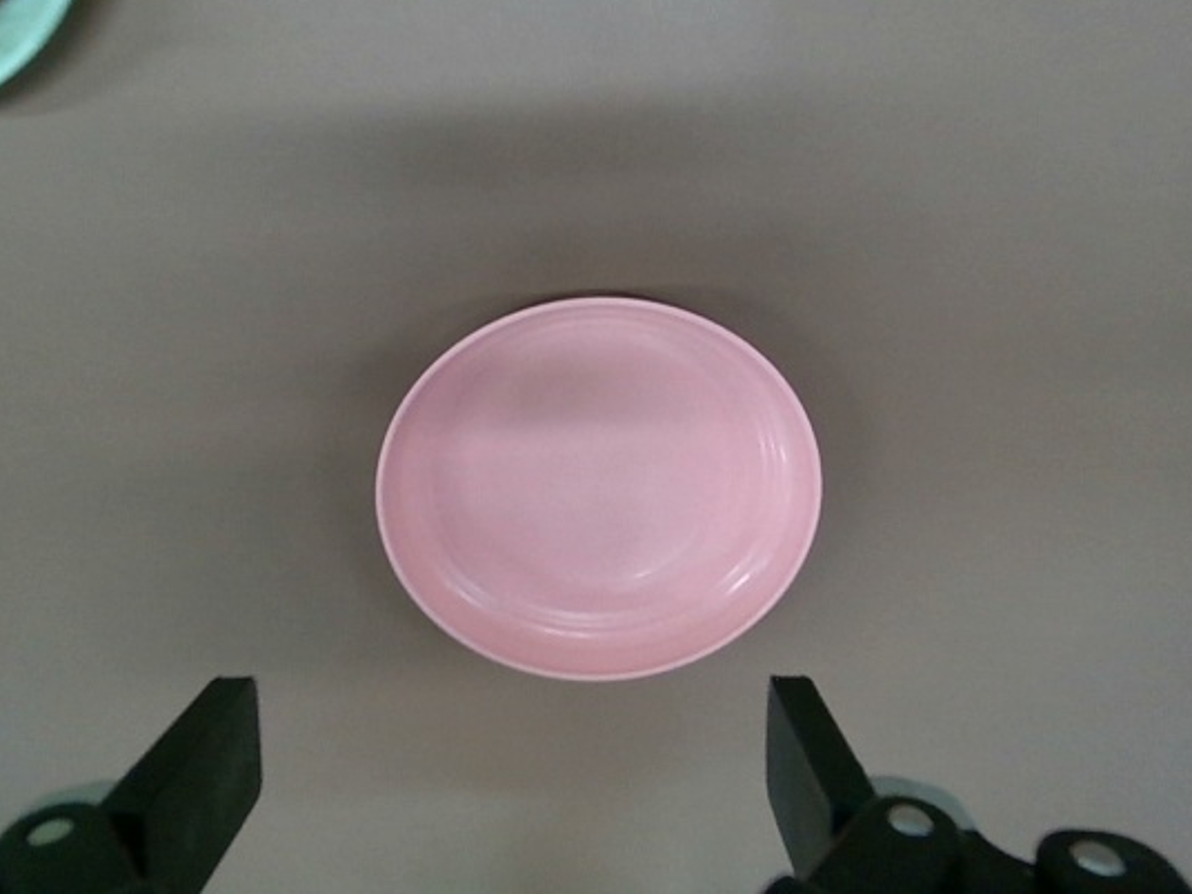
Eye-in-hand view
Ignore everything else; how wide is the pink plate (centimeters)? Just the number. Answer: 19.7
